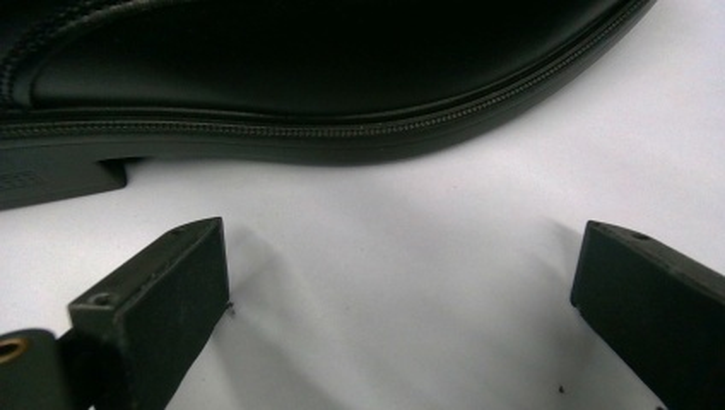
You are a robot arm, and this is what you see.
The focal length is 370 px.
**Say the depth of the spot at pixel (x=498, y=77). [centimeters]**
I'd estimate 13.5 centimetres.

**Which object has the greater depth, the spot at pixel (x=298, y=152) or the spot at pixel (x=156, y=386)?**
The spot at pixel (x=298, y=152) is the more distant one.

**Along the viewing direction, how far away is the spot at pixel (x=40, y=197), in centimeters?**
Estimated at 14.1 centimetres.

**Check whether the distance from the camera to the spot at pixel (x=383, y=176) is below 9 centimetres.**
No

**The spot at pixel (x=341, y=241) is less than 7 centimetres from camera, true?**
No

